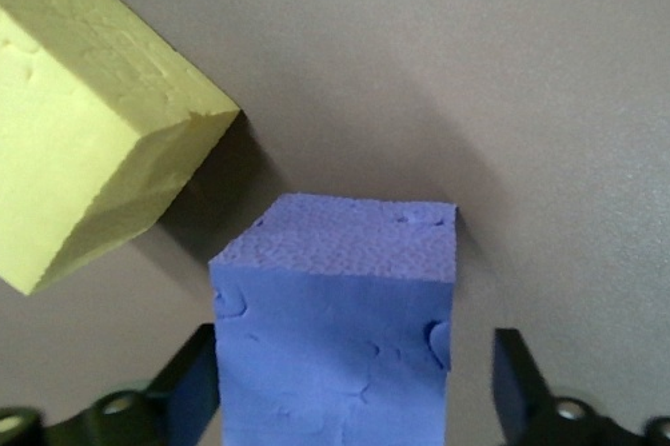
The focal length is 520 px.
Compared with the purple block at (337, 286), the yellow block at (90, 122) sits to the left in the photo.
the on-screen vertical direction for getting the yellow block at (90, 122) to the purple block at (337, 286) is down
